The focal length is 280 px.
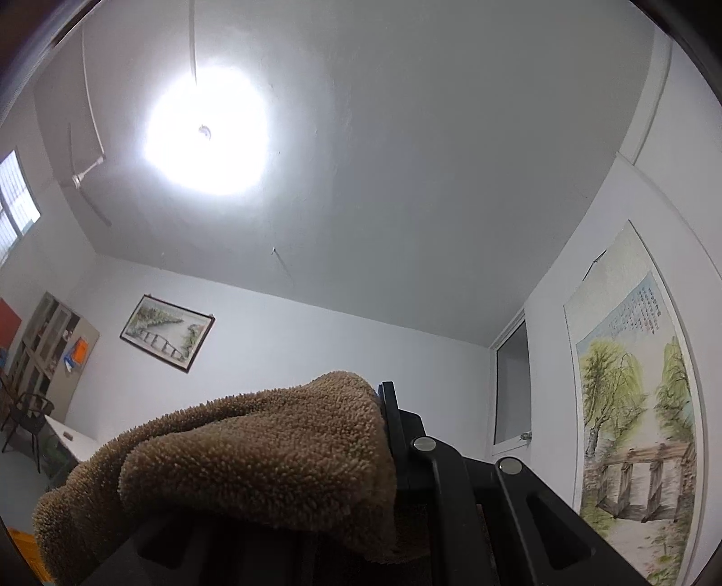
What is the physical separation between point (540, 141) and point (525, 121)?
0.146m

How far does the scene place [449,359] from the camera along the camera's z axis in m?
2.580

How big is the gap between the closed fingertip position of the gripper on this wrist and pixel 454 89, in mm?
1513

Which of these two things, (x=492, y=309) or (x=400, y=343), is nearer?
(x=492, y=309)

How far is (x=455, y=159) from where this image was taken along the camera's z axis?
1314 millimetres

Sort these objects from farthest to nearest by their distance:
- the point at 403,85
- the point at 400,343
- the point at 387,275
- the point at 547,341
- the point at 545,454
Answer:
1. the point at 400,343
2. the point at 387,275
3. the point at 547,341
4. the point at 545,454
5. the point at 403,85

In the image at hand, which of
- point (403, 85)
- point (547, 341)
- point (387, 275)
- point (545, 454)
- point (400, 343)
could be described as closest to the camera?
point (403, 85)

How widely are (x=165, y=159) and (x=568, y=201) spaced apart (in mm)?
2960

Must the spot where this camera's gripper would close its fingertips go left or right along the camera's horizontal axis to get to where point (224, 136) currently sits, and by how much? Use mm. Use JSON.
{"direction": "left", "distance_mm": 954}

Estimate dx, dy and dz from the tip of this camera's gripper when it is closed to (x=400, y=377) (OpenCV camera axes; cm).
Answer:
(31.4, 50.6, 229.6)

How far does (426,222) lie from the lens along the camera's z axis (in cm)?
172.4

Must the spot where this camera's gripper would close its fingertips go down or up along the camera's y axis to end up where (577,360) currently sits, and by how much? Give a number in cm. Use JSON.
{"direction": "down", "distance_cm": 20.6}

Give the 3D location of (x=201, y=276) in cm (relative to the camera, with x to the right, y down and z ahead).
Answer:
(-188.6, -46.3, 277.6)

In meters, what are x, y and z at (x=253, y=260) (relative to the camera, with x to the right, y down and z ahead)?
(-1.037, -0.528, 2.399)

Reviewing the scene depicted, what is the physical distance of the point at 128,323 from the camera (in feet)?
7.642

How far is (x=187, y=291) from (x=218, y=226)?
106.0 cm

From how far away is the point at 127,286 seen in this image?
102.50 inches

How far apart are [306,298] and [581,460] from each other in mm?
2575

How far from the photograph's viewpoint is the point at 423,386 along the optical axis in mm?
2398

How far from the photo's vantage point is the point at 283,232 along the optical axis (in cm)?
205.6

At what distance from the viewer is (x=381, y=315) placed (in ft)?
8.769

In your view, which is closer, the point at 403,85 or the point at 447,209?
the point at 403,85

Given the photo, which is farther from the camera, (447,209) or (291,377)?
(291,377)

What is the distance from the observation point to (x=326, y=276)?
2.371m

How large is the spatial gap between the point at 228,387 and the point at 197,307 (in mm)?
1028

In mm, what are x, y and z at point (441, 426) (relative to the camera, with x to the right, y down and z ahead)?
(651, 935, 2192)

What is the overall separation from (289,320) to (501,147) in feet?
7.533
